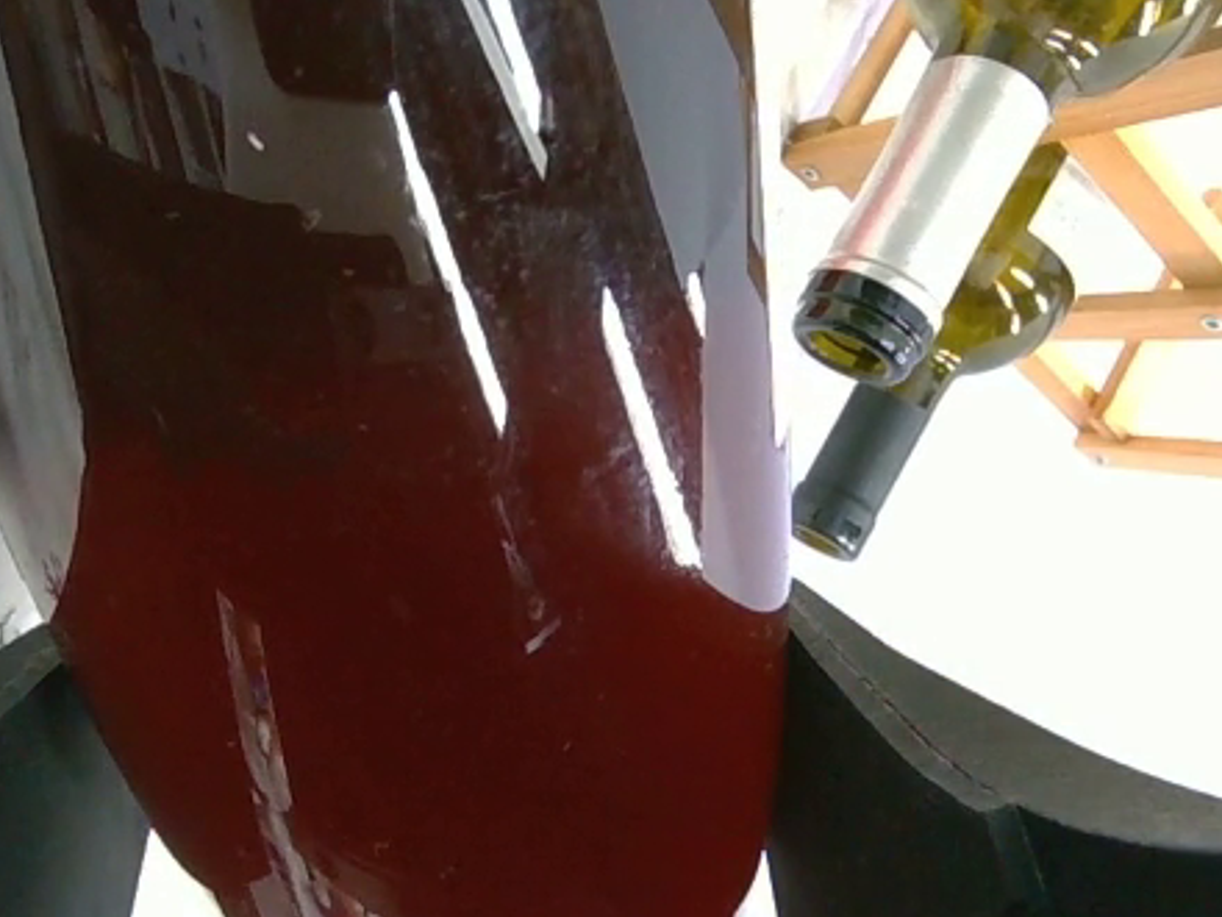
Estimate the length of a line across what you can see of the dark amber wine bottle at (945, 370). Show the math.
Real size ≈ 12.5 cm
Endpoints: (811, 546), (1044, 242)
Size in the image = √((1044 - 811)² + (546 - 242)²) = 383 px
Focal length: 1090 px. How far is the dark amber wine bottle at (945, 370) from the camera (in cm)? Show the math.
Depth = focal length · real size / size in the image = 1090 · 12.5 / 383 = 35.6 cm
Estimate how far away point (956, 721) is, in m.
0.09
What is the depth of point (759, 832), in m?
0.12
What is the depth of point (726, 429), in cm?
9.0
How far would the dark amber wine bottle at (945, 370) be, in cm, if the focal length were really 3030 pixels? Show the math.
Depth = focal length · real size / size in the image = 3030 · 12.5 / 383 = 98.9 cm
